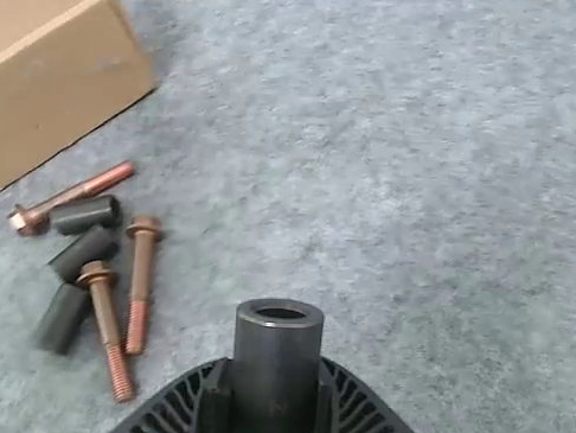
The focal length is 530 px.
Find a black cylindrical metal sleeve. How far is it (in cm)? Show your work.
Position in the image: (277, 331)
Endpoints: (231, 385), (315, 392)
Apparent span = sqrt((315 - 231)**2 + (392 - 385)**2) = 84 px
True span ~ 1.9 cm
Distance = focal length * true span / apparent span = 530 * 1.9 / 84 = 12.0 cm
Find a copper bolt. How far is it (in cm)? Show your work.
Position in the image: (96, 275)
Endpoints: (91, 263), (133, 395)
Apparent span = sqrt((133 - 91)**2 + (395 - 263)**2) = 139 px
True span ~ 7.2 cm
Distance = focal length * true span / apparent span = 530 * 7.2 / 139 = 27.5 cm
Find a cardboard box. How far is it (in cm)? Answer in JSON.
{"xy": [23, 76], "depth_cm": 28.6}
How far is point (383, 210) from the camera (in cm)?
27.9
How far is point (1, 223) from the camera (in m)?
0.320
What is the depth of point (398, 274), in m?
0.263
